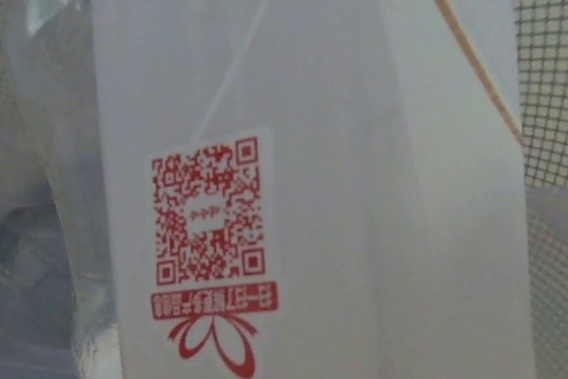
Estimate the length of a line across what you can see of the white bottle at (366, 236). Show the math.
Actual span ≈ 5.4 cm
Endpoints: (111, 249), (527, 229)
Span in the image = sqrt((527 - 111)^2 + (249 - 229)^2) = 416 px
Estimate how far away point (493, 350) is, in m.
0.064
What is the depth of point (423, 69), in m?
0.060
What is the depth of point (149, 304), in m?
0.066
